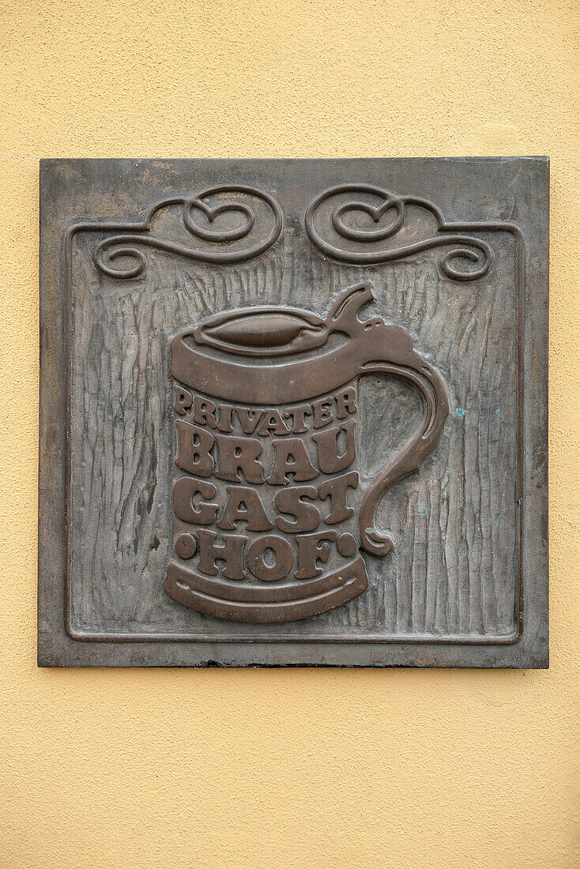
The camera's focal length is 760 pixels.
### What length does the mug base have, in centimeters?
18.4 centimetres, roughly.

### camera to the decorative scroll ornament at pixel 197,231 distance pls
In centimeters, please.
It's about 71.5 centimetres away.

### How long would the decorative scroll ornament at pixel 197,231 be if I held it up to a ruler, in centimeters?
Roughly 18.1 centimetres.

